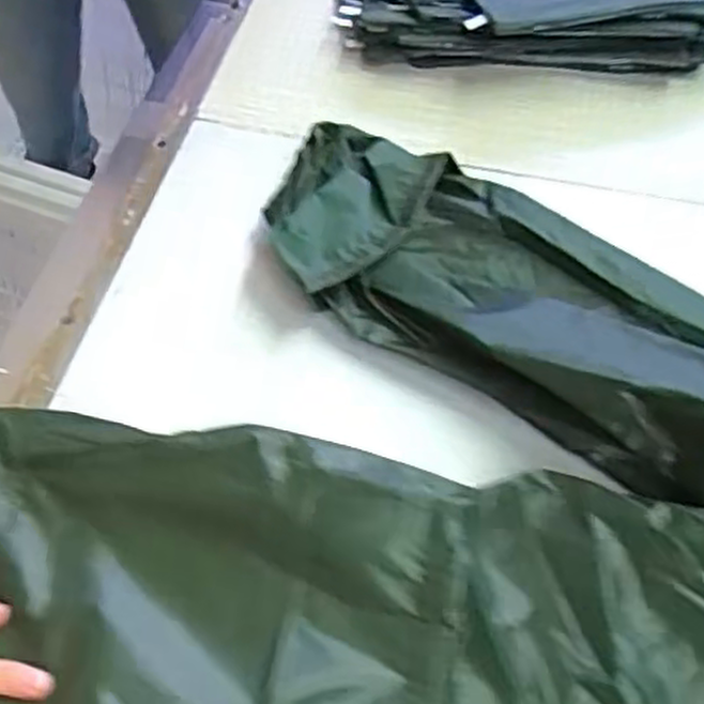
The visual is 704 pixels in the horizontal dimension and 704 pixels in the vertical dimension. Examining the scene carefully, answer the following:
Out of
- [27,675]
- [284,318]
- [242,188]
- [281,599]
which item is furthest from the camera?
[242,188]

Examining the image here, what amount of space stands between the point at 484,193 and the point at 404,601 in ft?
0.941

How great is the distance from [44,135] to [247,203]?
3.172 ft

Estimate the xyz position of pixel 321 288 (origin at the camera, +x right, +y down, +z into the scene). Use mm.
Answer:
(-19, -38, 503)

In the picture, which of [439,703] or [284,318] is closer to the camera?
[439,703]

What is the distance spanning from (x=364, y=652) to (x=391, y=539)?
0.054m

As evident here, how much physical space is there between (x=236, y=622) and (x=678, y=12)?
0.598m

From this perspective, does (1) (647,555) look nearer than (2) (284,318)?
Yes

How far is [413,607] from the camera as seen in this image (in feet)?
1.317

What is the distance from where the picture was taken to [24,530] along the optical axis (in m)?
0.407

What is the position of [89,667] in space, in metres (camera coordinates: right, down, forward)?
(-0.120, 0.144, 0.372)

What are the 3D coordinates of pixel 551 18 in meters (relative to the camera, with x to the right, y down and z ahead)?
(0.159, -0.269, 0.688)

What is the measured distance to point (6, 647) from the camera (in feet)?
1.258

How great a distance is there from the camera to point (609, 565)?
1.361 feet

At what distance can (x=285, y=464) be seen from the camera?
16.66 inches

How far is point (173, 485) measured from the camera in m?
0.422

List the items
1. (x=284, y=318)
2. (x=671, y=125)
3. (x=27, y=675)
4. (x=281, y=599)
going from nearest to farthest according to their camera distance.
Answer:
(x=27, y=675), (x=281, y=599), (x=284, y=318), (x=671, y=125)

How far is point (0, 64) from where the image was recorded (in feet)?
4.180

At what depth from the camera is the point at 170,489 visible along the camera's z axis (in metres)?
0.421

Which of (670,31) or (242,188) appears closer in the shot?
(242,188)

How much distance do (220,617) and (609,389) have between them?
0.229 meters

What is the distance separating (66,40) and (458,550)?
3.486ft

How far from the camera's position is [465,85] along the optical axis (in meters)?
0.695
